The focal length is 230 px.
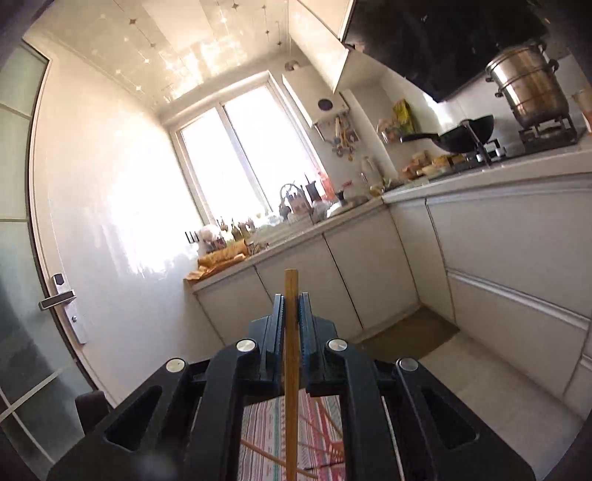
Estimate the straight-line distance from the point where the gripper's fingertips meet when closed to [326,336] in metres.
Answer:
0.043

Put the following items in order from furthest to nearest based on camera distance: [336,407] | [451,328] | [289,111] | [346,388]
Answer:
1. [289,111]
2. [451,328]
3. [336,407]
4. [346,388]

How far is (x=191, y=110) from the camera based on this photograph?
1.698m

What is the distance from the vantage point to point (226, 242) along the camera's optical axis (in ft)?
5.836

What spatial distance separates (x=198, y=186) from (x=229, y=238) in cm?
56.3

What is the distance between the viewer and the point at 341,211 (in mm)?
1291

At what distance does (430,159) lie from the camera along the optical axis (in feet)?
4.192

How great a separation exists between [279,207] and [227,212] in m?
0.444

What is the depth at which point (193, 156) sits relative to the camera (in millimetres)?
1827

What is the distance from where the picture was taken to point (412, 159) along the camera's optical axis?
1.351m

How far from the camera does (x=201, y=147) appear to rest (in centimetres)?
181.9

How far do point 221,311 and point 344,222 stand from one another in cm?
84.9

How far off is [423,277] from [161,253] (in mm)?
1399

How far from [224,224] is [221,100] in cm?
119.5

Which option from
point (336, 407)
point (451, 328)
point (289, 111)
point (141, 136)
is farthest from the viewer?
point (289, 111)

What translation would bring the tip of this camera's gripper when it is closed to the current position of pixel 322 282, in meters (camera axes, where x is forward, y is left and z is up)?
(1.090, -0.163, -0.163)

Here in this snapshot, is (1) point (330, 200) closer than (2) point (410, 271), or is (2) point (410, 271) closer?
(2) point (410, 271)

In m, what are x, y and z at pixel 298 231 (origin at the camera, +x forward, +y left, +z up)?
(1.633, -0.048, 0.098)

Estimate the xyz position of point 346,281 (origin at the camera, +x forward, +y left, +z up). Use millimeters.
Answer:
(1220, -299, -201)

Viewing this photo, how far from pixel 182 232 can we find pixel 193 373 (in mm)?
1512

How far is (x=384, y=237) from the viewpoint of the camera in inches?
47.06

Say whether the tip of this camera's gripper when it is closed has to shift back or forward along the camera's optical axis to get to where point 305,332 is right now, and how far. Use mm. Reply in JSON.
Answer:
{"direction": "back", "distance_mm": 40}

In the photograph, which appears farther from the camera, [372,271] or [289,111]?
[289,111]

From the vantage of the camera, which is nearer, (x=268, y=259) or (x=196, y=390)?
(x=196, y=390)

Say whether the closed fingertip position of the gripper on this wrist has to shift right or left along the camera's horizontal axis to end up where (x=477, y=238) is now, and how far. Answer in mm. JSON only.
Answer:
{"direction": "right", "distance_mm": 598}

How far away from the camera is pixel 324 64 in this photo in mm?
1169

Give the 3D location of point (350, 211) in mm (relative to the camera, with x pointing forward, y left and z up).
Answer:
(1179, -313, 180)
